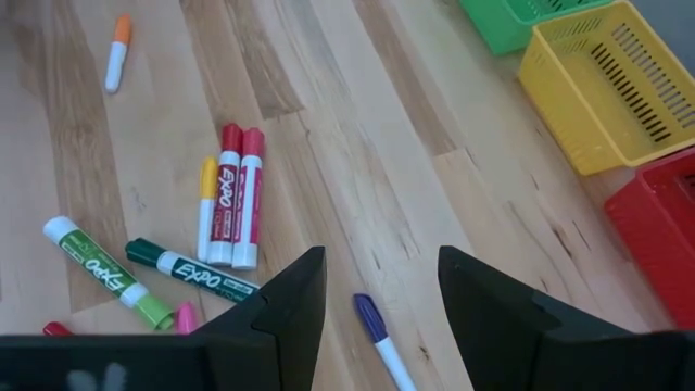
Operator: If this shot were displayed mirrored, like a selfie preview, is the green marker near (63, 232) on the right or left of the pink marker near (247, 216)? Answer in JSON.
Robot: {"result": "right"}
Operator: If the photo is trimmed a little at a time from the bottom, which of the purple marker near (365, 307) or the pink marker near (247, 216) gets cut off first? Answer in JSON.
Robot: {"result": "the purple marker"}
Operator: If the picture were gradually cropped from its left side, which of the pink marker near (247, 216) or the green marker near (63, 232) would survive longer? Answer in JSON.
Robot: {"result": "the pink marker"}
